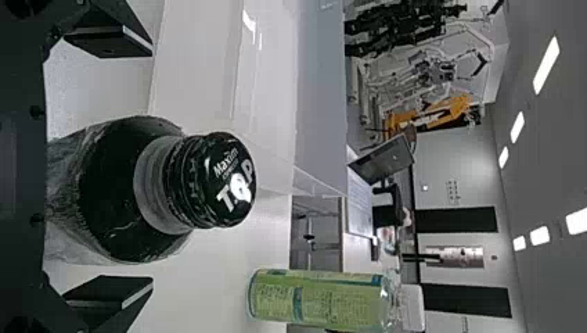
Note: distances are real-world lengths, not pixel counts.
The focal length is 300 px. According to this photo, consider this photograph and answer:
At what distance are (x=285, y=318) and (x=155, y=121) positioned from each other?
262mm

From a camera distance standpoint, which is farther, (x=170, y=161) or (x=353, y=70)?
(x=353, y=70)

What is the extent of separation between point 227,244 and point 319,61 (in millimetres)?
325

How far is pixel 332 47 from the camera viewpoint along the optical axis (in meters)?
0.484

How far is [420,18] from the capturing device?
2.758m

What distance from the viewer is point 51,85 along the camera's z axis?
0.579 feet

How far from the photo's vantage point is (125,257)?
11.7cm

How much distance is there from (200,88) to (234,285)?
8.12 inches

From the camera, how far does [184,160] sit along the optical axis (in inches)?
4.17

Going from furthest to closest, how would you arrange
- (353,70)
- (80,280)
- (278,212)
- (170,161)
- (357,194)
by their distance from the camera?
1. (353,70)
2. (357,194)
3. (278,212)
4. (80,280)
5. (170,161)

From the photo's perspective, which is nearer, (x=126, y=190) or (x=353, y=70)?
(x=126, y=190)

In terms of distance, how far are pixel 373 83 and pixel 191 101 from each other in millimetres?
4853

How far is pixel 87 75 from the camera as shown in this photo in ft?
0.643

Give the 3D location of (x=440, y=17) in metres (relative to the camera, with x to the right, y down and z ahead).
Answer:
(1.300, -1.341, 2.704)

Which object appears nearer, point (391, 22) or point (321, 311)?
point (321, 311)

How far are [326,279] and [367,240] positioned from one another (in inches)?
40.57

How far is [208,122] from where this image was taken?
0.642 feet

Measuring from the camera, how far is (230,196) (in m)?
0.113

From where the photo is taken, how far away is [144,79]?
0.236 m

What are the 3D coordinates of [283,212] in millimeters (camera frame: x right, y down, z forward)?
(-20, 67, 423)

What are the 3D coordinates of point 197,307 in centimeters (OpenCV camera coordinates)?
(-8.9, 12.6, 26.5)

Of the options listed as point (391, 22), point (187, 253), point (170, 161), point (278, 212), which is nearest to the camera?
point (170, 161)

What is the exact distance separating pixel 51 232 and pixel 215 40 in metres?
0.152
